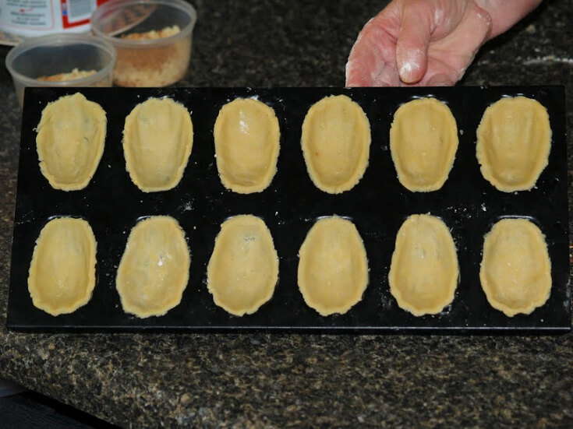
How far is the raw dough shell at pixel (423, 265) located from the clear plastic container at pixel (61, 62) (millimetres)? Approximately 455 millimetres.
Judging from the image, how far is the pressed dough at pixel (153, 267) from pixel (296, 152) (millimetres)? Approximately 136 millimetres.
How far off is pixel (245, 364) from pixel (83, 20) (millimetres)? Approximately 462 millimetres.
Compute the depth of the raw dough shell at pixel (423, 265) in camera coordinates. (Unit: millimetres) Approximately 960 millimetres.
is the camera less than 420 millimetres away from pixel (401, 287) No.
